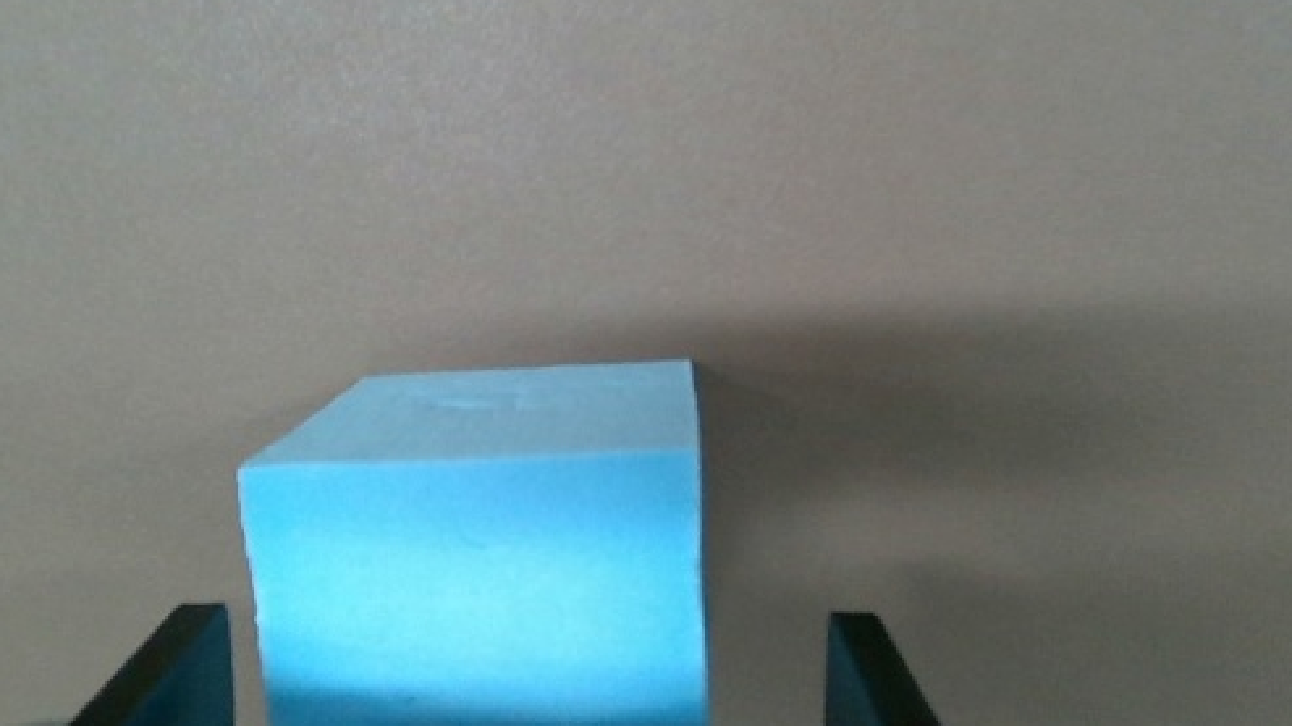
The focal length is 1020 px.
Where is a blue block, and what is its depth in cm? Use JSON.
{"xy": [478, 541], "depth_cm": 12.5}
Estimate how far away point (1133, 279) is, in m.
0.179
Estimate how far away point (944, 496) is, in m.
0.184
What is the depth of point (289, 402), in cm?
18.9
